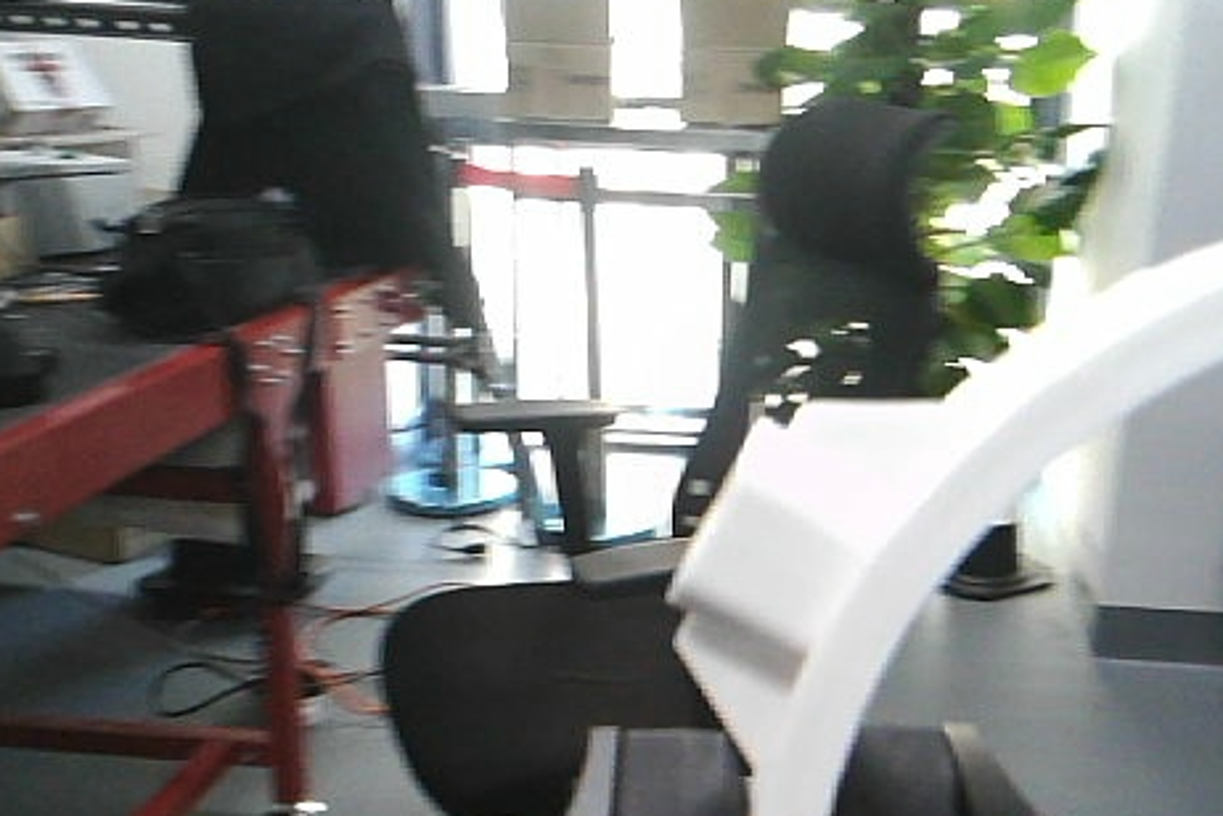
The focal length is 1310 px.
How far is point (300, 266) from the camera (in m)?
1.879
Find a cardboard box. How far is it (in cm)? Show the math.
Pixel: (559, 11)
Endpoints: (504, 11), (607, 11)
Size in pixels = 607 − 504 = 103 px
Physical size ≈ 23.0 cm
Depth = focal length × physical size / size in pixels = 1310 × 23.0 / 103 = 292.5 cm
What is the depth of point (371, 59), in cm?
195.5
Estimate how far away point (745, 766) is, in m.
0.097
